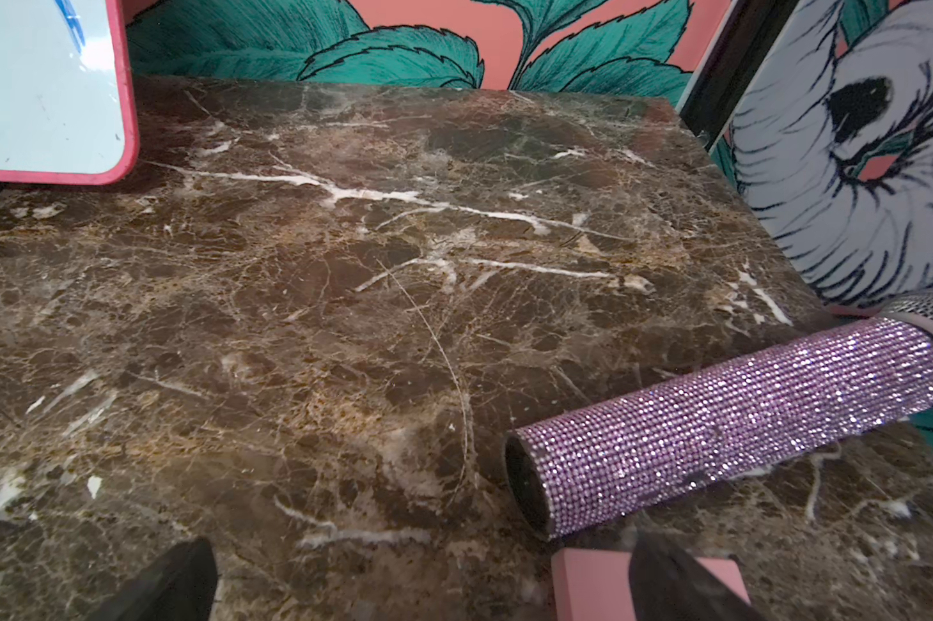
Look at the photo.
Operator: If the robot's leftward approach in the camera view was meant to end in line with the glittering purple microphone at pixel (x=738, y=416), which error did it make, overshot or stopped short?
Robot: Overshot.
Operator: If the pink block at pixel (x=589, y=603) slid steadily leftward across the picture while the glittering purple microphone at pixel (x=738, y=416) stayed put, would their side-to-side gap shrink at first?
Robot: No.
